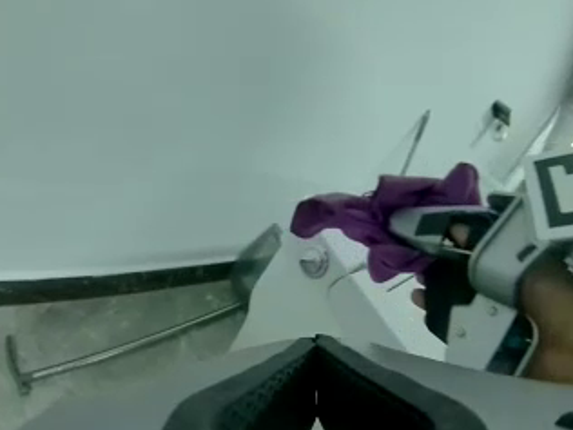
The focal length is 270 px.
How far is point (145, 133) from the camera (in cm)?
41.9
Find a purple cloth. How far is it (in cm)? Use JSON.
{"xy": [363, 218], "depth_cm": 24.7}
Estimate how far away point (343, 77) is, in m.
0.59
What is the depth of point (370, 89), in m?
0.67
